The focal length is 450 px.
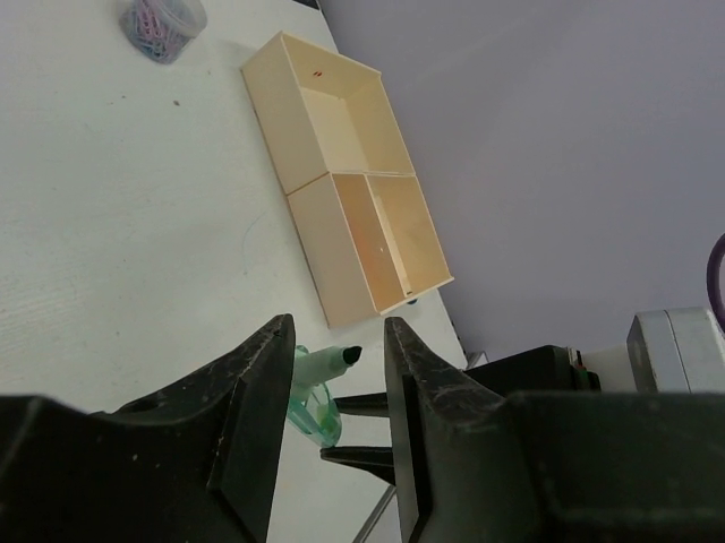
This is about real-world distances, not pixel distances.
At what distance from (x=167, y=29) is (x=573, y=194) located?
0.596m

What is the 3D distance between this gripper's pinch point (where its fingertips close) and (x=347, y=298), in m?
0.353

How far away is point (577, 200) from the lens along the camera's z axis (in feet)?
2.264

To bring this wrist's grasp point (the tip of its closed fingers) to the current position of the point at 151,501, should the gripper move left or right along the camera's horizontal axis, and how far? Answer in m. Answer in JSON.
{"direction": "left", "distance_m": 0.020}

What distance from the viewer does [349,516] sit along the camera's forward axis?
46.2 centimetres

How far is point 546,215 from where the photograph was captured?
2.351ft

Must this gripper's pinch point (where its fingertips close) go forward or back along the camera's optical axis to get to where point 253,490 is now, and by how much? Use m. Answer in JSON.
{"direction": "back", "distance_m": 0.055}

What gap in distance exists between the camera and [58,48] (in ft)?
1.163

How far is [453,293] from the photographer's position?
32.60 inches

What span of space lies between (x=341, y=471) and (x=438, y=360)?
0.417 meters

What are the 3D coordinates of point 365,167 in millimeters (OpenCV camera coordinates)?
(18, -168, 693)

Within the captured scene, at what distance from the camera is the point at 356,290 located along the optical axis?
49.3 cm

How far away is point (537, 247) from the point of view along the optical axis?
0.737 m

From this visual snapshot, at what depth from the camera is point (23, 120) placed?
1.043 feet

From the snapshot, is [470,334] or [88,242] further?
[470,334]

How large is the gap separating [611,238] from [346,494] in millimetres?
543

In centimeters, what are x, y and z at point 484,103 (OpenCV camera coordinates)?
(21.0, -27.8, 71.4)

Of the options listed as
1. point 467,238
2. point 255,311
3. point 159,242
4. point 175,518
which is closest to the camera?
point 175,518

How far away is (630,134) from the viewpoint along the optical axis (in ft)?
2.076

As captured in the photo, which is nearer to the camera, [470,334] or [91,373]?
[91,373]

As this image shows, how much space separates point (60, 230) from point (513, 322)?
0.698 m

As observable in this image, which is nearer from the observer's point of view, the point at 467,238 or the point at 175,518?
the point at 175,518

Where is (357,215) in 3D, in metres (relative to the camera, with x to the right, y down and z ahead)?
(0.004, -0.075, 0.553)

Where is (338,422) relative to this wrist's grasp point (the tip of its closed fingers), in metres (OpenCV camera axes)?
(-0.003, 0.059, 0.080)

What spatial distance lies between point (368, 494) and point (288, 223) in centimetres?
32.2

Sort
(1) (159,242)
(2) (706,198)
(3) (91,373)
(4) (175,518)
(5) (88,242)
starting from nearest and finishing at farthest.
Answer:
(4) (175,518)
(3) (91,373)
(5) (88,242)
(1) (159,242)
(2) (706,198)

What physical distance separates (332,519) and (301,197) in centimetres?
34.4
